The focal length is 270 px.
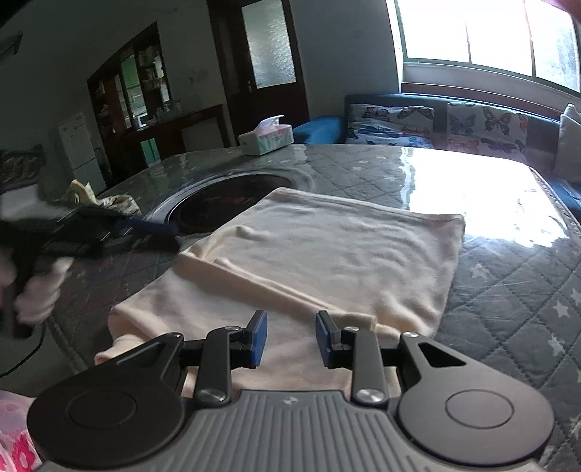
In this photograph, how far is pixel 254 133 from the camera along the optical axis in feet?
2.079

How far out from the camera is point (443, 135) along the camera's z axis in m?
1.482

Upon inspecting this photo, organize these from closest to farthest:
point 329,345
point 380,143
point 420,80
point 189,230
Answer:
point 329,345 → point 189,230 → point 380,143 → point 420,80

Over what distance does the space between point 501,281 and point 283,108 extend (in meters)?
2.512

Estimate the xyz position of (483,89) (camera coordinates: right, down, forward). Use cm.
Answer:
(173.8, -146.4, 163.1)

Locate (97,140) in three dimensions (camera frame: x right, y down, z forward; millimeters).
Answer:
(-3265, -1882, 3442)

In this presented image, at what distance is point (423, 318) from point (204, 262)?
0.207 m

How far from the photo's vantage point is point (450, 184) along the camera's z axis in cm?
38.5

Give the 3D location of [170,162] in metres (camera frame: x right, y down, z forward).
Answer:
(-0.429, -0.319, 0.861)

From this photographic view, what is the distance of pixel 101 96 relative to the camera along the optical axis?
3.087m

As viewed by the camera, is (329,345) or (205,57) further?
(205,57)

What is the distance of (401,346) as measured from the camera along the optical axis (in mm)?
82

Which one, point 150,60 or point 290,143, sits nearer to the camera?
point 290,143

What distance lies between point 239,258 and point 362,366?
24.0 centimetres

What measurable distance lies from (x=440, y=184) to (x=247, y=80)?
8.617 ft

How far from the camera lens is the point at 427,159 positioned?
48.8 centimetres

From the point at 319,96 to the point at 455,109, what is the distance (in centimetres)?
108.4

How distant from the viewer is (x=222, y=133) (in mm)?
2537

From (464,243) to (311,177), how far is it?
0.991 ft

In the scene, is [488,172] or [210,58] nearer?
[488,172]

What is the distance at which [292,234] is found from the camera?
32.0 cm

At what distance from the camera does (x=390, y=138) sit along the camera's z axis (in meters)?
1.533

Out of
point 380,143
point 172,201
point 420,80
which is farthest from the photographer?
point 420,80
